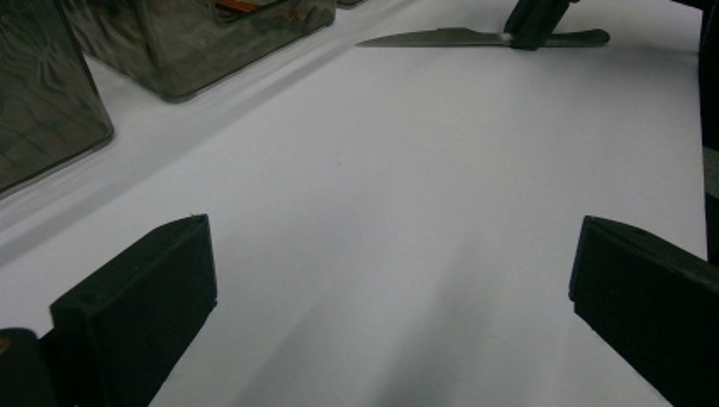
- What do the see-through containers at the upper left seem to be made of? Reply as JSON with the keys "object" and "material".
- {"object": "see-through containers", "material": "clear plastic"}
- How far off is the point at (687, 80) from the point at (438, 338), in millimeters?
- 324 millimetres
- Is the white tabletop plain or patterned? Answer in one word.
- Plain
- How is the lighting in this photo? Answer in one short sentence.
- The lighting is rather dim, with soft shadows on the white surface.
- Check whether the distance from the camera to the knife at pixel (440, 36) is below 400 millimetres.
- yes
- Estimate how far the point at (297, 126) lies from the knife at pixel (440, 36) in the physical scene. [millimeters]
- 160 millimetres
